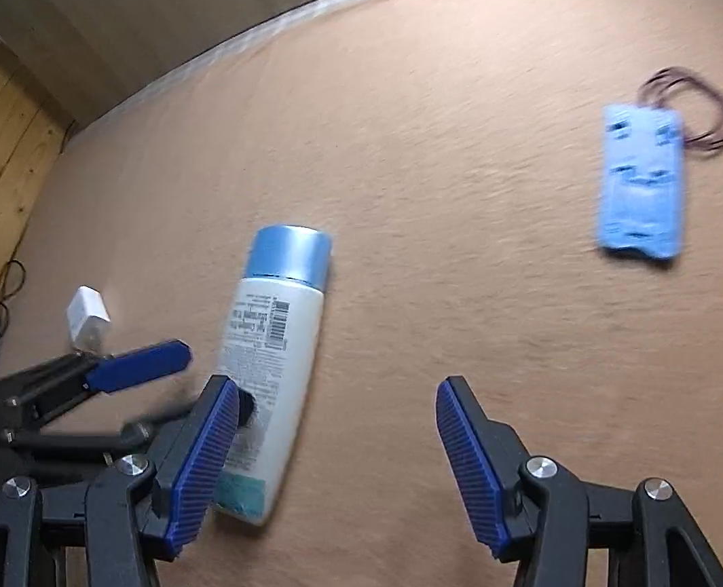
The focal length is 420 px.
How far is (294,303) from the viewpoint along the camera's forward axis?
0.178 metres

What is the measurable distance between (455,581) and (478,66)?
0.834 ft

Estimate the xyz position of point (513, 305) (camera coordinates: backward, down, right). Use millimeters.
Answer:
(-158, 5, 60)

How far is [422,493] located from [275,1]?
1.424ft

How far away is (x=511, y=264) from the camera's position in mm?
165

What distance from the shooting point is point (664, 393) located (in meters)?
0.119

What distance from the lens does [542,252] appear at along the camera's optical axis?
160mm

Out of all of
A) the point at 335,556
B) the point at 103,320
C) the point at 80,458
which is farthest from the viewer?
the point at 103,320

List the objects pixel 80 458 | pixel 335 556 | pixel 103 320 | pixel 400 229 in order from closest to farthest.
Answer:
1. pixel 80 458
2. pixel 335 556
3. pixel 400 229
4. pixel 103 320

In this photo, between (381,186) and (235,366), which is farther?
(381,186)

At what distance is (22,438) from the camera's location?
11.0 cm

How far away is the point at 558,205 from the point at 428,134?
81 mm

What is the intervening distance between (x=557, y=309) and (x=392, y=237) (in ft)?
0.275

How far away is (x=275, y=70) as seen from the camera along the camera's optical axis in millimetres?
310

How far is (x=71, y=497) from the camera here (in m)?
0.060

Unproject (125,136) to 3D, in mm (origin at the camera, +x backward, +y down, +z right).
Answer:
(-425, -190, -285)

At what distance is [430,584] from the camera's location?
13.1 centimetres

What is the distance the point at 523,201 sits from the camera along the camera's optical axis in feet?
0.564

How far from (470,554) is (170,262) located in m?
0.257

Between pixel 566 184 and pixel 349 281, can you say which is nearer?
pixel 566 184

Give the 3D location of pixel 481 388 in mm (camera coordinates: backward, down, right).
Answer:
(-153, 36, 46)

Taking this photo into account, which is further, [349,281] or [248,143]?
[248,143]

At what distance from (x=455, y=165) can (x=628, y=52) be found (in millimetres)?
126
